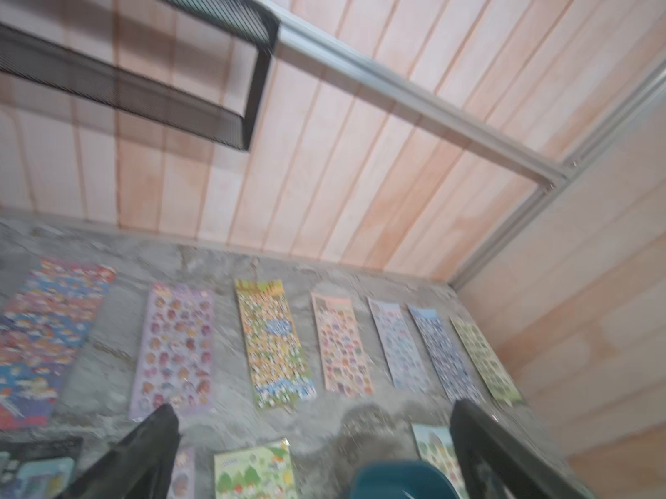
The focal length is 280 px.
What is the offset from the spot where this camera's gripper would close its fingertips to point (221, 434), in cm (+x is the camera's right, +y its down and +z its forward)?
(-13.4, 16.5, 24.4)

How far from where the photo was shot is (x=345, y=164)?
22.04 inches

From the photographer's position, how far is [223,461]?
0.32 metres

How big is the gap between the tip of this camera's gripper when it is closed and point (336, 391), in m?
0.39

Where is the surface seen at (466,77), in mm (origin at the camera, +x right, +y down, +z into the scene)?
(233, -284, 516)

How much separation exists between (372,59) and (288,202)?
0.27m

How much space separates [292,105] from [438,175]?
0.36 metres

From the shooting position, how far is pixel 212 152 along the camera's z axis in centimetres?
46.4

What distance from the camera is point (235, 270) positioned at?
1.721 ft

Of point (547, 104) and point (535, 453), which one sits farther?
point (547, 104)

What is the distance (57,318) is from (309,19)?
1.658 ft

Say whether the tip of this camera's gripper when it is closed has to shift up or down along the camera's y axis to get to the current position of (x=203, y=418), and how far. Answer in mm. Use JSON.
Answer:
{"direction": "down", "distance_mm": 148}

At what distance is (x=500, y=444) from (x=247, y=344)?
40.9 centimetres

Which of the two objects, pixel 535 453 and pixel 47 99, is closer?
pixel 47 99

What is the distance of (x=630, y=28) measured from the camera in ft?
1.76

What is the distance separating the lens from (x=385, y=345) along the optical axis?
56.4 cm

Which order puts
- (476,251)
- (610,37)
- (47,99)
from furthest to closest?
(476,251) → (610,37) → (47,99)

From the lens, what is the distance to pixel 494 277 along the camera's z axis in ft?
2.67

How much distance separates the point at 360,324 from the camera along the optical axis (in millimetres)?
575

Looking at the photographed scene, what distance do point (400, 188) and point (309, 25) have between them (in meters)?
0.35

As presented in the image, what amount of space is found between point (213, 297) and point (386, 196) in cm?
40.9

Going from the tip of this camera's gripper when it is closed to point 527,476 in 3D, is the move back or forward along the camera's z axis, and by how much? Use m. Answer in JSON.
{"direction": "back", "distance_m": 0.030}

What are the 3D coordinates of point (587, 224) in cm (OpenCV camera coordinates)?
(56.5, -5.2, 66.6)

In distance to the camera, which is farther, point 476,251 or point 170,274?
point 476,251

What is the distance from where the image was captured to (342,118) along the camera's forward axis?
1.645 feet

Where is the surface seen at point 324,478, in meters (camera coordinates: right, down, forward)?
(-0.012, 0.279, 0.359)

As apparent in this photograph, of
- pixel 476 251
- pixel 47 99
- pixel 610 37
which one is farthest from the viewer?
pixel 476 251
